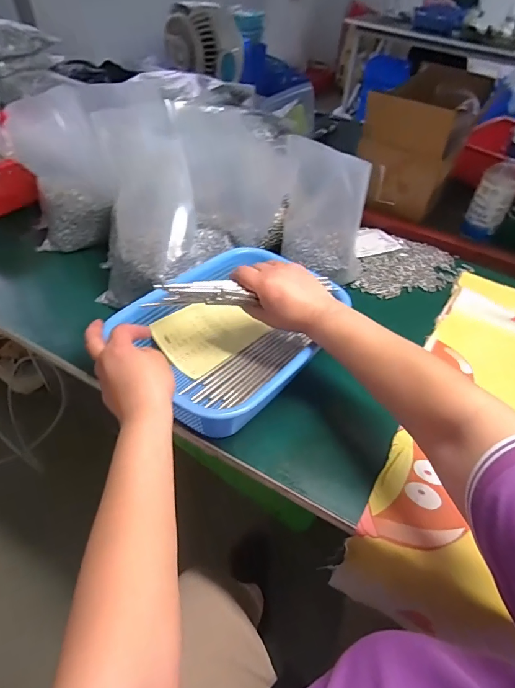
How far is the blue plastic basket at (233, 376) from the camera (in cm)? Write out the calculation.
Edge pixels: (103, 333), (316, 352)
True size ≈ 28.3 cm
Size in pixels = √((316 − 103)² + (352 − 333)²) = 214 px
Focal length ≈ 390 px
Distance from the camera = focal length × true size / size in pixels = 390 × 28.3 / 214 = 51.6 cm
